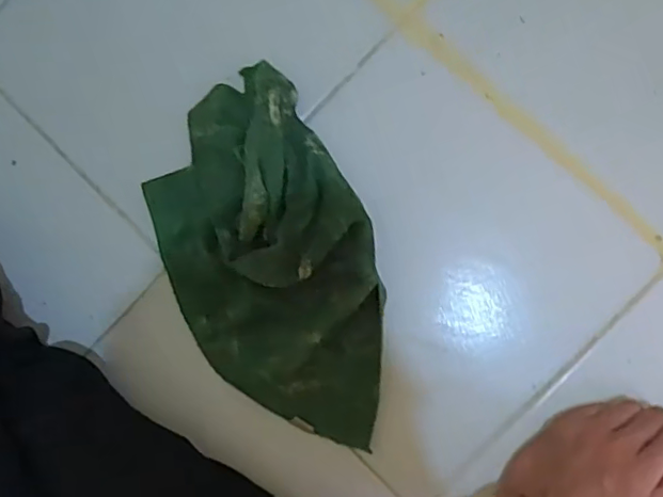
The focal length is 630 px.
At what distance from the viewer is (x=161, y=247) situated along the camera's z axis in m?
0.539

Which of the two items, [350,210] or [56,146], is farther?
[56,146]

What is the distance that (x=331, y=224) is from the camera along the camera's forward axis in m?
0.490

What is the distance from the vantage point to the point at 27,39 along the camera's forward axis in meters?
0.585

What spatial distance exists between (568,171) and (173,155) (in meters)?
0.360

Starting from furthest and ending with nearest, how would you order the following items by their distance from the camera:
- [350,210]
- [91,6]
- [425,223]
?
[91,6], [425,223], [350,210]

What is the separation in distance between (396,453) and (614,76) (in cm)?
35.6

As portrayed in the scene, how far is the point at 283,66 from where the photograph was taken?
2.350 ft

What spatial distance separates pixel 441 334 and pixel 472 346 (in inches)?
1.05

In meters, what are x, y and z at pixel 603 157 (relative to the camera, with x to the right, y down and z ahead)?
(0.222, -0.075, 0.526)

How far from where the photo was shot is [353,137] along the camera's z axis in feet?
1.764

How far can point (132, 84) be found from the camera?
62.5cm

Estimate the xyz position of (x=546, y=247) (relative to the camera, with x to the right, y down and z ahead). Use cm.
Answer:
(17.7, 0.0, 52.9)

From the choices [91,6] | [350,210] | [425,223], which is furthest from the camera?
[91,6]

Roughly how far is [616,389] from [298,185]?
30.0cm

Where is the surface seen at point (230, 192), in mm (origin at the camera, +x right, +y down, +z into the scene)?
(-84, -47, 515)

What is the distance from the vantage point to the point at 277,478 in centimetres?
51.7

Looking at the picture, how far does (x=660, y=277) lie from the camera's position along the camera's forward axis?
1.678 ft

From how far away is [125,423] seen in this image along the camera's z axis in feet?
1.554

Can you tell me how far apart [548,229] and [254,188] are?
245 mm

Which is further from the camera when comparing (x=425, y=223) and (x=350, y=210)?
(x=425, y=223)

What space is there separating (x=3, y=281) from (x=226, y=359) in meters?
0.221
